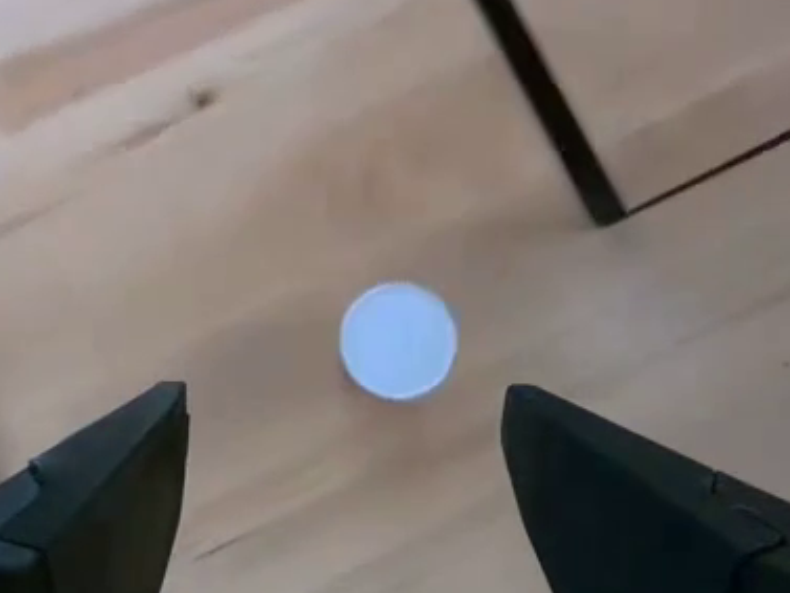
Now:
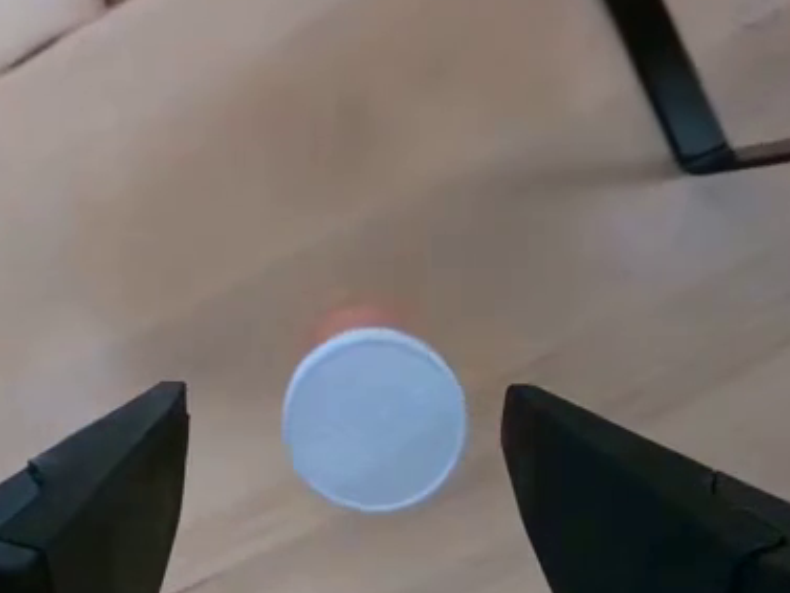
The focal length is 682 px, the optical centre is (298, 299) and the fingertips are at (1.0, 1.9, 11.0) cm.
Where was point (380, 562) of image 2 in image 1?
[394, 515]
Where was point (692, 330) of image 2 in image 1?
[611, 337]
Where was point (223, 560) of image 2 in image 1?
[267, 513]
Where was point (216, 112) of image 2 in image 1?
[273, 178]
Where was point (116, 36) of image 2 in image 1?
[205, 126]
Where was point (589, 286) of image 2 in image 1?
[536, 305]
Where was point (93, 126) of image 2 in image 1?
[184, 187]
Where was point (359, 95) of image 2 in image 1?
[372, 170]
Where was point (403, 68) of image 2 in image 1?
[403, 153]
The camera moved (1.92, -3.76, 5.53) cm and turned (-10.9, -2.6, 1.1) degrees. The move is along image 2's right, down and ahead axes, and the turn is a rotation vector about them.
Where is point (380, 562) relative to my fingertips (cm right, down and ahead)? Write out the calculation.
In image 1: (394, 515)
Lens distortion: small
With the camera's turn undone = (394, 515) rotated by (10.9, 2.6, -1.1) degrees = (424, 378)
Parallax in y = 378 - 562 = -184 px
Pixels from centre = 378 - 299 = 79 px
Depth = (focal length * move down - pixels from centre * move ahead) / parallax = (682 * (-3.76) - 79 * 5.53) / (-184) = (-2564.32 - 436.87) / (-184) = -3001.19 / (-184) = 16.3 cm
Right of the camera = (x - centre x) * depth / focal length = (380 - 298) * 16.3 / 682 = 2.0 cm
Down from the camera = (y - centre y) * depth / focal length = (562 - 299) * 16.3 / 682 = 6.3 cm
From the fingertips = (right, down, depth) - fingertips = (2.0, 6.3, 16.3) - (1.0, 1.9, 11.0) = (1.0, 4.4, 5.3) cm
Between the fingers? no
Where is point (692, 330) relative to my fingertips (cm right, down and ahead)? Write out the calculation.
In image 1: (611, 337)
Lens distortion: small
With the camera's turn undone = (611, 337) rotated by (10.9, 2.6, -1.1) degrees = (652, 199)
Parallax in y = 199 - 330 = -131 px
Pixels from centre = 199 - 299 = -100 px
Depth = (focal length * move down - pixels from centre * move ahead) / parallax = (682 * (-3.76) - (-100) * 5.53) / (-131) = (-2564.32 - (-553)) / (-131) = -2011.32 / (-131) = 15.4 cm
Right of the camera = (x - centre x) * depth / focal length = (692 - 298) * 15.4 / 682 = 8.9 cm
Down from the camera = (y - centre y) * depth / focal length = (330 - 299) * 15.4 / 682 = 0.7 cm
From the fingertips = (right, down, depth) - fingertips = (8.9, 0.7, 15.4) - (1.0, 1.9, 11.0) = (7.9, -1.2, 4.4) cm
Between the fingers? no
